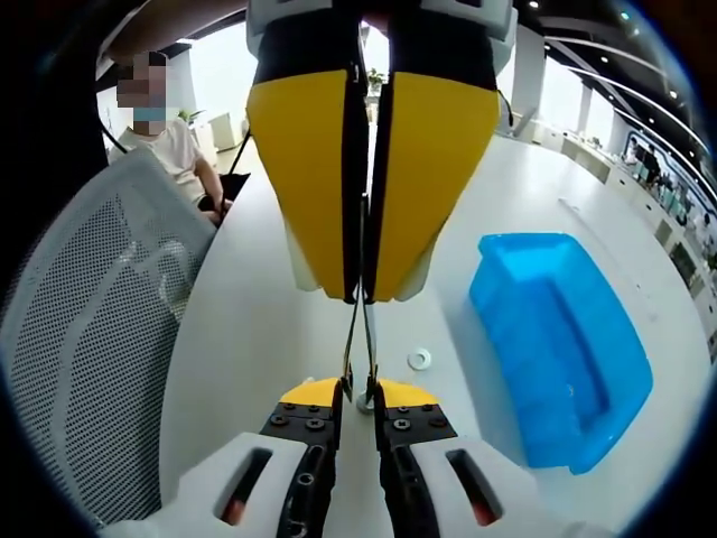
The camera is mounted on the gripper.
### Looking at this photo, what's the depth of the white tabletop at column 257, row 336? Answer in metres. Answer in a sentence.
I'd estimate 0.157 m.

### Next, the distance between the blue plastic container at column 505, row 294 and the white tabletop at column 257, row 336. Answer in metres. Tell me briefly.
Just about 0.172 m.

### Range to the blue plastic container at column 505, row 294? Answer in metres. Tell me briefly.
0.127 m, roughly.

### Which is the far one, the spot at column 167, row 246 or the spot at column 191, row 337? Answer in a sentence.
The spot at column 167, row 246 is deeper.

